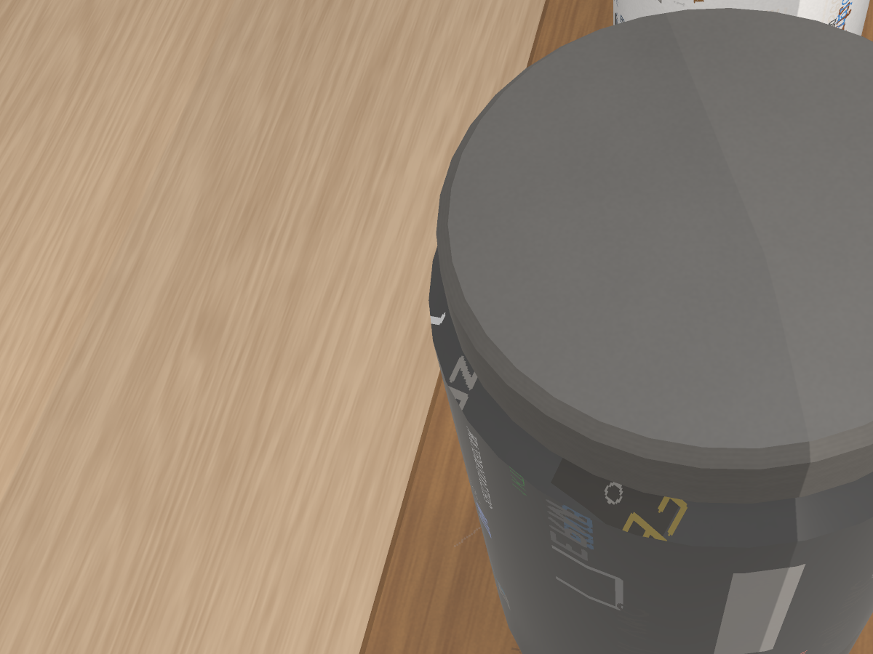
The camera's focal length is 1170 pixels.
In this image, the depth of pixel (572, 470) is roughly 16.7 cm.
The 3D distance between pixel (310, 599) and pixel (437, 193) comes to 49.3 cm.
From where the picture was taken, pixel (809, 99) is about 17.6 cm away.
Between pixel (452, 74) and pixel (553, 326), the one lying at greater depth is pixel (452, 74).
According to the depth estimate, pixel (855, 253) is 16.1 cm from the camera.
